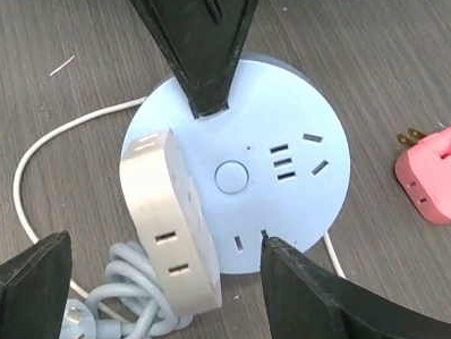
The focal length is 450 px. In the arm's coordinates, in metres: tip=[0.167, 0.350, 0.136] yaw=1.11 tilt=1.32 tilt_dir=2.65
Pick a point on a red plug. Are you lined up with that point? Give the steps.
Red plug: at (450, 175)
Where the gripper would land if it went straight down: (163, 248)
Gap right in the picture ≈ 0.199 m
Gap up in the picture ≈ 0.091 m
Picture right, in the arm's axes = (cos(yaw), sin(yaw)) = (cos(1.11), sin(1.11)) = (0.445, 0.896)
Picture up, in the arm's axes = (-sin(yaw), cos(yaw)) = (-0.896, 0.445)
Move = gap right × picture right + gap up × picture up = 0.199 × (0.445, 0.896) + 0.091 × (-0.896, 0.445) = (0.007, 0.219) m
Target = tip + move = (0.167, 0.350) + (0.007, 0.219) = (0.174, 0.569) m
Distance to move = √(0.007² + 0.219²) = 0.219 m
Lined up (within 0.02 m)? 0.219 ≥ 0.02, so no
